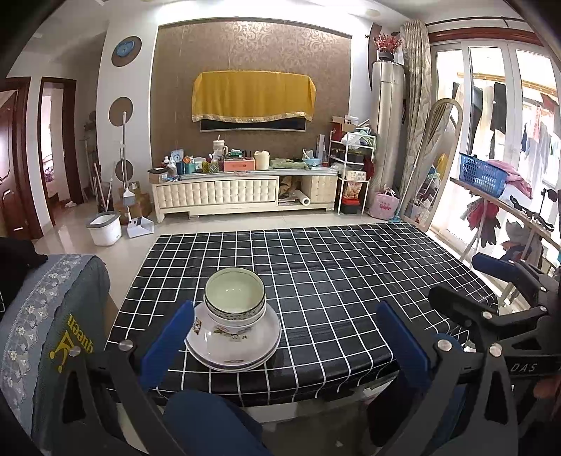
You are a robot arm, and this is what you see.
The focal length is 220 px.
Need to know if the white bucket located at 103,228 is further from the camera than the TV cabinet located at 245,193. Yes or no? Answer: No.
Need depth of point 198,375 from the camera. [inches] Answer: Roughly 11.6in.
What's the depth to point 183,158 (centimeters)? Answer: Roughly 164.0cm.
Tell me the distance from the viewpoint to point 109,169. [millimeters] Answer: Roughly 1607mm.
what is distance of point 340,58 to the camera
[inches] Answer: Roughly 65.5in.
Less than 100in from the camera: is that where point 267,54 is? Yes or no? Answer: Yes.
